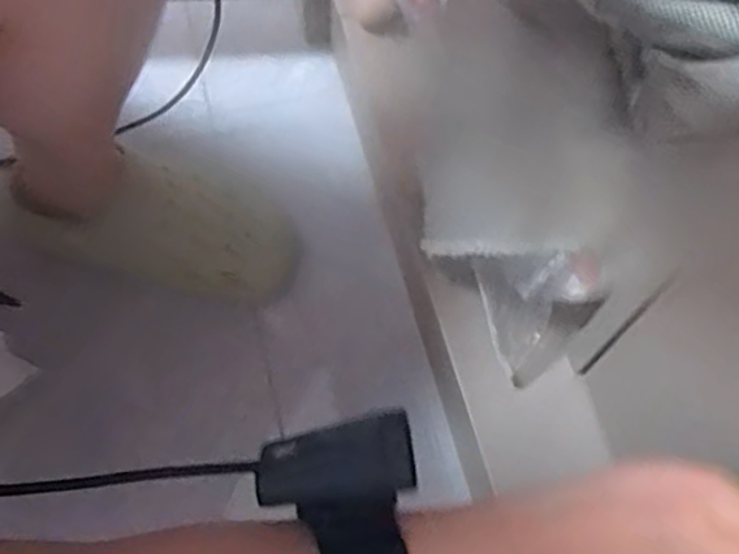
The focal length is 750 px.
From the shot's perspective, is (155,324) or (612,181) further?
(155,324)

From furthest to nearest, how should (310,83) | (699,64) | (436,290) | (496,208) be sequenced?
(310,83) > (436,290) > (496,208) > (699,64)

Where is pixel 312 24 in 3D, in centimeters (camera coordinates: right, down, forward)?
(-5.7, -25.5, 75.1)

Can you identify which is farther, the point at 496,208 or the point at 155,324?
the point at 155,324

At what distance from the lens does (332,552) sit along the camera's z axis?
0.31m

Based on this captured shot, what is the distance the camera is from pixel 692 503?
0.30 metres

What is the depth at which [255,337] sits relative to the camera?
0.61 meters

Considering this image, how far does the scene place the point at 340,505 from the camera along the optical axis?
1.051 feet

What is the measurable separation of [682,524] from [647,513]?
0.01 meters

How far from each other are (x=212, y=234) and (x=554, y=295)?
289 millimetres

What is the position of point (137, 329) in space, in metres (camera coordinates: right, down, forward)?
(-0.194, 0.044, 0.623)

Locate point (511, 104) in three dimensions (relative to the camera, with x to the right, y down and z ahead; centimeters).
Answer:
(8.9, -10.8, 46.6)

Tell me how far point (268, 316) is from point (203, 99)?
24.4cm

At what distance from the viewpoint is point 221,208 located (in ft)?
2.04

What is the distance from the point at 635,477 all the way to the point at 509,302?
18.5cm

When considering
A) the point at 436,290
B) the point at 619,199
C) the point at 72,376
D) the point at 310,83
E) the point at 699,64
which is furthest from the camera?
the point at 310,83

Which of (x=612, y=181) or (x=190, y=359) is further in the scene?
(x=190, y=359)

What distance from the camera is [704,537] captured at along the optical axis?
0.29 metres

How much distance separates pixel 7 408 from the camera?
1.969 feet

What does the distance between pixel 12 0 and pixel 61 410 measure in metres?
0.39

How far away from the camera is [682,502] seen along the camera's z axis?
0.30 metres

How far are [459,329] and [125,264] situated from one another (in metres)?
0.29

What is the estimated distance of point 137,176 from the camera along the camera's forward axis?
62.0 centimetres
